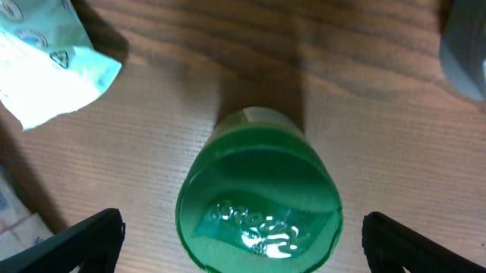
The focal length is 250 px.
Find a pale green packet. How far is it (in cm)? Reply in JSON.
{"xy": [58, 75], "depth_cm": 13.3}
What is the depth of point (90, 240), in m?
0.08
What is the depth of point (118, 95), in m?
0.17
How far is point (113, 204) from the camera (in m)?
0.19
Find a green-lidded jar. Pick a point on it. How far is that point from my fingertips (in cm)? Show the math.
Where the fingertips would meet: pixel (241, 224), depth ≈ 9.5 cm
Green-lidded jar: pixel (259, 211), depth ≈ 9.5 cm
Forward = object depth - fingertip depth = 9.5 - 9.5 = 0.0 cm
Right of the fingertips ≈ 0.7 cm
Down from the fingertips ≈ -0.5 cm
Total distance = √(forward² + right² + down²) = √(0.0² + 0.7² + (-0.5)²) = 0.9 cm
